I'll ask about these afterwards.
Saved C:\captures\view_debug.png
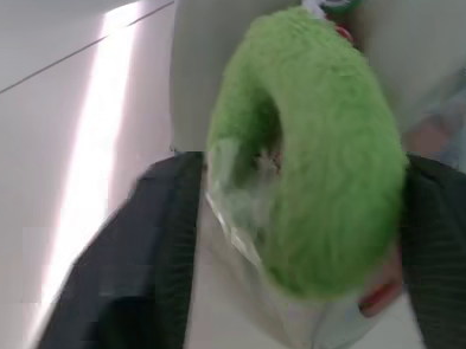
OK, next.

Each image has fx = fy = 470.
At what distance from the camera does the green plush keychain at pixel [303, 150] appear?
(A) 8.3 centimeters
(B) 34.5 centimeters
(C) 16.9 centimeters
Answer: (A) 8.3 centimeters
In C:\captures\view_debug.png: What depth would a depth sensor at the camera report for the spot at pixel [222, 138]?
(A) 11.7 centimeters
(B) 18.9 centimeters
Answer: (A) 11.7 centimeters
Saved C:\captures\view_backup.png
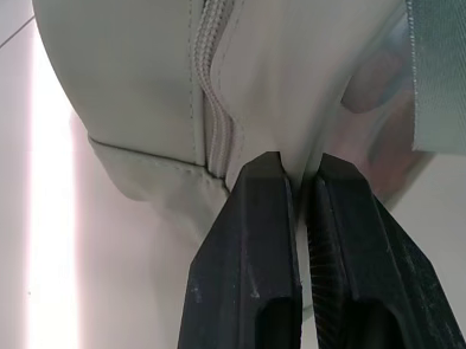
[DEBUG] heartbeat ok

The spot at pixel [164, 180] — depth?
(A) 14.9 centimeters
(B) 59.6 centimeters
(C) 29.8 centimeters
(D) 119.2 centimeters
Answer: (A) 14.9 centimeters
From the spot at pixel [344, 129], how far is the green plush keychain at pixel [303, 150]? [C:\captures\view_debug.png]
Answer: 0.8 centimeters
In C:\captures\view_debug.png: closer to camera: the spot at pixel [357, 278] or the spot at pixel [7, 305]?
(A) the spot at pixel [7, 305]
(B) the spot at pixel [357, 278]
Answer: (B) the spot at pixel [357, 278]
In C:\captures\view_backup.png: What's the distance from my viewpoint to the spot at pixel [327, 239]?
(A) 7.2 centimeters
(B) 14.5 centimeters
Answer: (A) 7.2 centimeters
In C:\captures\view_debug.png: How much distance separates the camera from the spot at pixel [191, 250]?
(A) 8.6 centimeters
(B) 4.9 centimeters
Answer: (A) 8.6 centimeters
